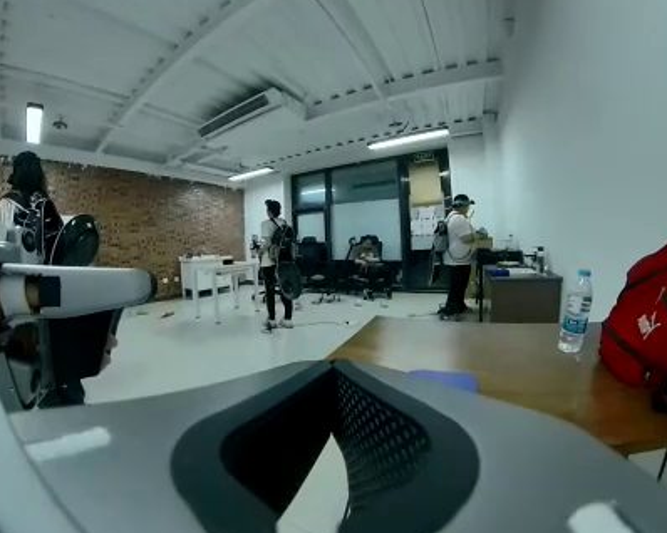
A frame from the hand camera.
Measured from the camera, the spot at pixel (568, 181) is 1.07 m away.
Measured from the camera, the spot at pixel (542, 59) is 0.97 m away.
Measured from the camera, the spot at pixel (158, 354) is 2.20 m away.
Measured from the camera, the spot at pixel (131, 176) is 3.75 m away.
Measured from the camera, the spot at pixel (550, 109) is 1.09 m away.
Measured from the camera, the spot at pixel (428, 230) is 4.08 m away.
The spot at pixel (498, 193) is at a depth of 3.03 m.
